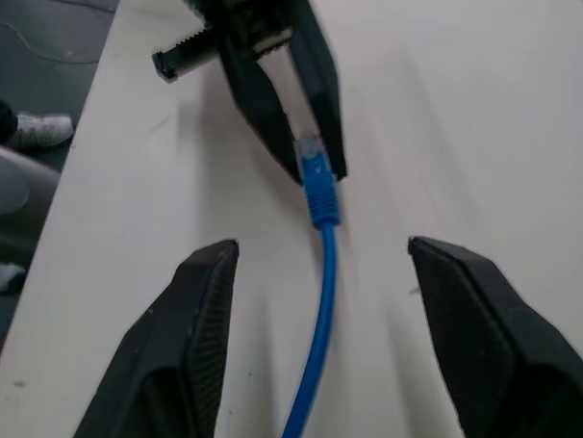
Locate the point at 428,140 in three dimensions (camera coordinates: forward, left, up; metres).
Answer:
(0.212, -0.076, 0.044)

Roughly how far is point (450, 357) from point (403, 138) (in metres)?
0.153

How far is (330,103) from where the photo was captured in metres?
0.148

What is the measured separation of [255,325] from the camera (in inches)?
6.03

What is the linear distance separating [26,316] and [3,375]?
0.022m

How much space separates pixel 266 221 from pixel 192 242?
3.4cm

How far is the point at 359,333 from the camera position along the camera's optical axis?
0.154 metres

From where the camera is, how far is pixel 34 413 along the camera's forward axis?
13.4cm

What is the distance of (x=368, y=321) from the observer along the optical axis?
0.156 meters

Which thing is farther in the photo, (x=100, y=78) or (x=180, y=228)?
(x=100, y=78)

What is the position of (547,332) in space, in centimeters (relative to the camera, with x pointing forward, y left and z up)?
(6.3, -4.2, -1.9)

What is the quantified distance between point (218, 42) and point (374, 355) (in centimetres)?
13.8

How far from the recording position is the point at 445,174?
0.200 meters

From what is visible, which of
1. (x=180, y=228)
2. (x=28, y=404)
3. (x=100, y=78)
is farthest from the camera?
(x=100, y=78)

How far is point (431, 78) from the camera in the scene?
23.8 cm

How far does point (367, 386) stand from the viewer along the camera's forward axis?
144 millimetres

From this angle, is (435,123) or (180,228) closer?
(180,228)

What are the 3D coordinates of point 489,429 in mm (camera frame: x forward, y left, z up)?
(66, -35, -37)

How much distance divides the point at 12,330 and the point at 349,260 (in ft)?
0.457

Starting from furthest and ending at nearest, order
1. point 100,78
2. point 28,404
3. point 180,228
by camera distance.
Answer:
point 100,78 > point 180,228 > point 28,404

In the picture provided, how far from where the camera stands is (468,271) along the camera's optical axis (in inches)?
2.95

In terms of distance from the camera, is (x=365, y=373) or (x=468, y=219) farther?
(x=468, y=219)

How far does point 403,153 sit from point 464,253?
0.431ft
